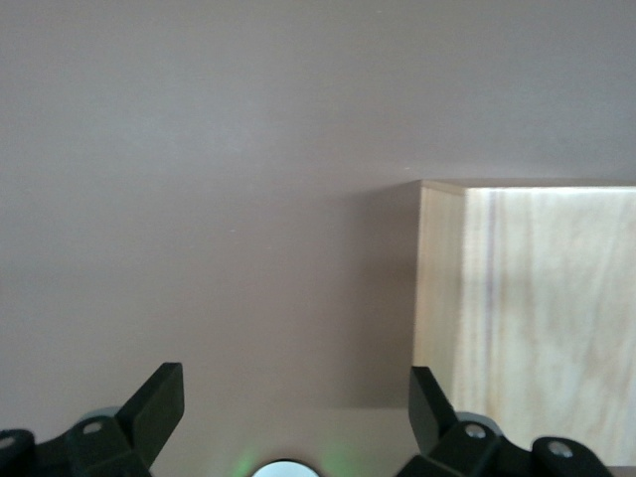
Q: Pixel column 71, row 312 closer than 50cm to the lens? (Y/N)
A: N
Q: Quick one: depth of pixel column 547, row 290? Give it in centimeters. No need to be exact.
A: 43cm
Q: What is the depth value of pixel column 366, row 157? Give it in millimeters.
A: 611mm
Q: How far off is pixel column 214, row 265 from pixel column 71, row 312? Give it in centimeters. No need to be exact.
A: 27cm
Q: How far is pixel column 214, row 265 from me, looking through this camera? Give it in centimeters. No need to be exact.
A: 65cm
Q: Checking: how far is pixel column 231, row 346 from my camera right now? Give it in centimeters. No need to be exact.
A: 68cm
